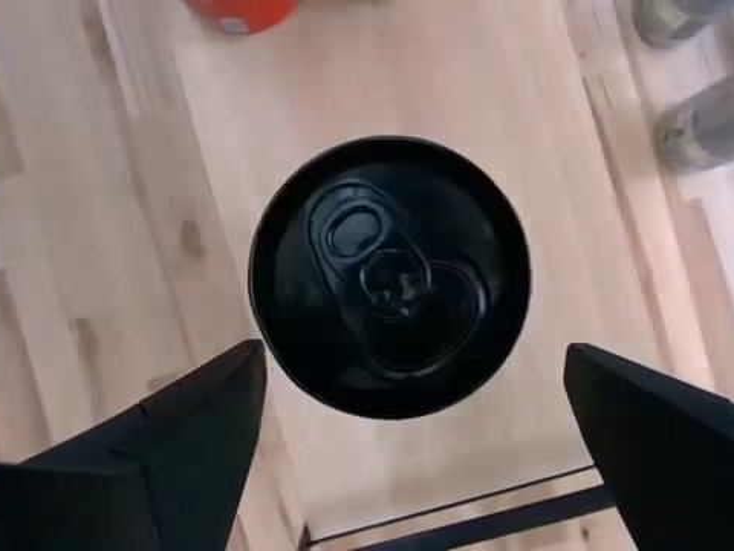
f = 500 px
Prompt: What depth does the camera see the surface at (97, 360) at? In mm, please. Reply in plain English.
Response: Its depth is about 407 millimeters.

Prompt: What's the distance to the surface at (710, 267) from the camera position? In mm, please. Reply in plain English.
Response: 386 millimeters from the camera.

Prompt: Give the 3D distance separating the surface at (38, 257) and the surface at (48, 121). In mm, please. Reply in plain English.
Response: Somewhere around 111 millimeters.

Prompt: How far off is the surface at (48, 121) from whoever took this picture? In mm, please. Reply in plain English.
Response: Around 407 millimeters.

